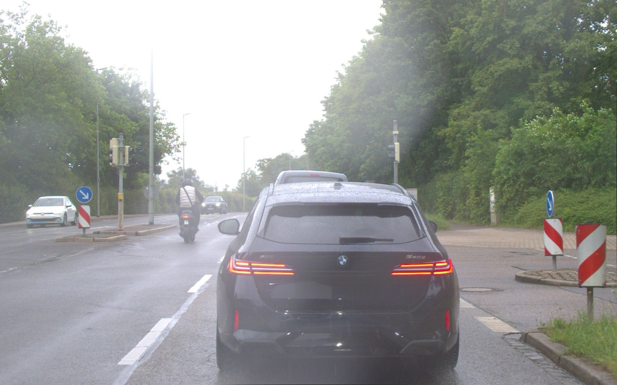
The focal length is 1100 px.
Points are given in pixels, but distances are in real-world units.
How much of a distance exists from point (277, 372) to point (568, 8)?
134ft

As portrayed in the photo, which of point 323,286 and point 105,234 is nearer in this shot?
point 323,286

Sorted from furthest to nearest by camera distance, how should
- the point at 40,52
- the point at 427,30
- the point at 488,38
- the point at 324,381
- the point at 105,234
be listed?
the point at 40,52, the point at 427,30, the point at 488,38, the point at 105,234, the point at 324,381

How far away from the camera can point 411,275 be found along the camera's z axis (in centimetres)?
751

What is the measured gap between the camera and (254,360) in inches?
296

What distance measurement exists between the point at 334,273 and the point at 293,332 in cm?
49

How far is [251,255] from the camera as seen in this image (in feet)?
24.8

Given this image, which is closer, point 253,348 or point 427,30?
point 253,348

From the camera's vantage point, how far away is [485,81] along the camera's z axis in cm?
4810

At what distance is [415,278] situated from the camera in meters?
7.56

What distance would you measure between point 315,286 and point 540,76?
39.8m

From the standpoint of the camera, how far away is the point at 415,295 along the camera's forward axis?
24.7 feet

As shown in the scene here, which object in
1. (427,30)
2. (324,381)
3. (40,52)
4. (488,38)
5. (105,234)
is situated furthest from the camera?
(40,52)

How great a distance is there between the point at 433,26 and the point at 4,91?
97.1 feet

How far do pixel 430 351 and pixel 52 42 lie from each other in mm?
65448

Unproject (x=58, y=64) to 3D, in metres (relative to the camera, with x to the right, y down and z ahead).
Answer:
(-16.21, -8.11, 72.07)

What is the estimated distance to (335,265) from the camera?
24.8 ft

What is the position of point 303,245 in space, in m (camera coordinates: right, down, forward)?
(-0.02, 0.39, 7.61)

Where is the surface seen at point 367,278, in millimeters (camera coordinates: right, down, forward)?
(415, 609, 7531)

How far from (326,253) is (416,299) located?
710mm

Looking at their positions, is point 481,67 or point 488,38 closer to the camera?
point 488,38

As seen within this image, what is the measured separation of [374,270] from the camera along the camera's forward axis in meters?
7.52

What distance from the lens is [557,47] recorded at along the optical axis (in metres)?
46.1
